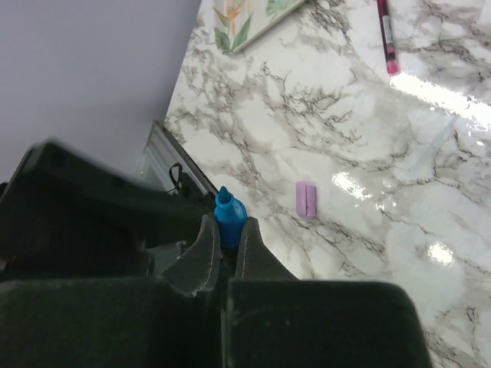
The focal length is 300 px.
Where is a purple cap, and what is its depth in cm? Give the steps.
Location: (305, 199)
Edge pixels: (306, 182), (306, 218)
Size in the image = 218 - 182 = 36 px
Real size ≈ 4.4 cm
Depth = focal length × real size / size in the image = 300 × 4.4 / 36 = 36.7 cm
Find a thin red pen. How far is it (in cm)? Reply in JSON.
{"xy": [387, 34], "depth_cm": 30.2}
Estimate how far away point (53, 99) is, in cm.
56.8
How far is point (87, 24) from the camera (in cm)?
52.8
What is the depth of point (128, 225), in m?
0.184
